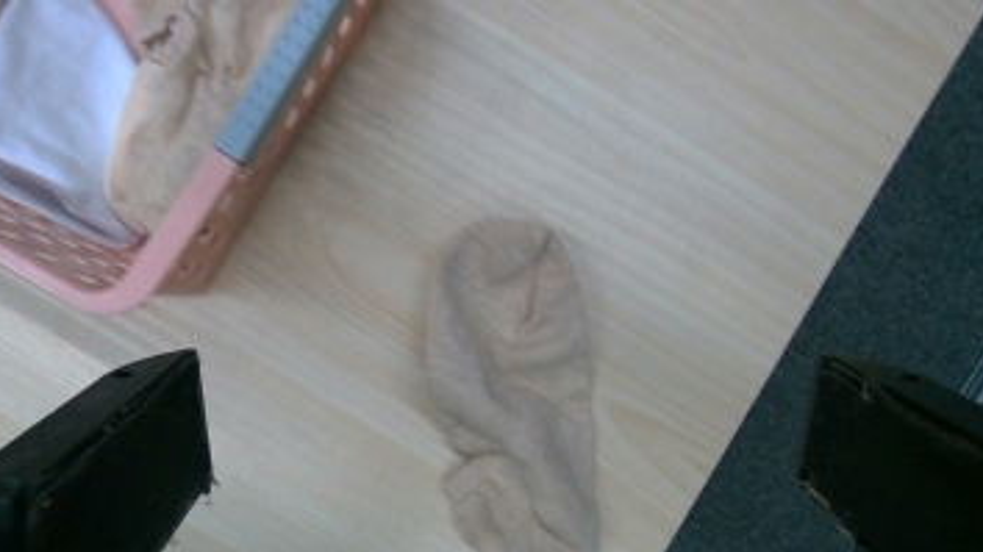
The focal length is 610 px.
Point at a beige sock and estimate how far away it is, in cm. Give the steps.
Position in the image: (512, 398)
Opposite edges: (430, 408), (591, 402)
Size in pixels = sqrt((591 - 430)^2 + (408 - 402)^2) = 161 px
Actual size: about 7.4 cm
Depth = focal length * actual size / size in pixels = 610 * 7.4 / 161 = 28.0 cm
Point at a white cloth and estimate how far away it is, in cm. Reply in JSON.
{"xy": [40, 106], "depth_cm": 24.5}
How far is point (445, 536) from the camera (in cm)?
27.8
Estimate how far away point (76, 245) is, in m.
0.240
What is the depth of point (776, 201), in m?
0.282
